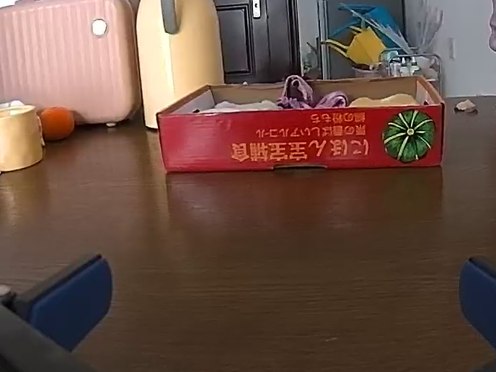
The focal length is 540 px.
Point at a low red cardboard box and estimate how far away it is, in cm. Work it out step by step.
Location: (336, 138)
Edges: (159, 132), (443, 120)
Span in the image = √((443 - 159)² + (132 - 120)²) = 284 px
Physical span ≈ 32.6 cm
Depth = focal length × physical span / span in the image = 540 × 32.6 / 284 = 62.0 cm
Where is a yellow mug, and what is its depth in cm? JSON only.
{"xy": [7, 135], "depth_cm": 66.9}
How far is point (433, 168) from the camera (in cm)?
59.2
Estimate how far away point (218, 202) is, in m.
0.531
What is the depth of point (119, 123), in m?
0.951
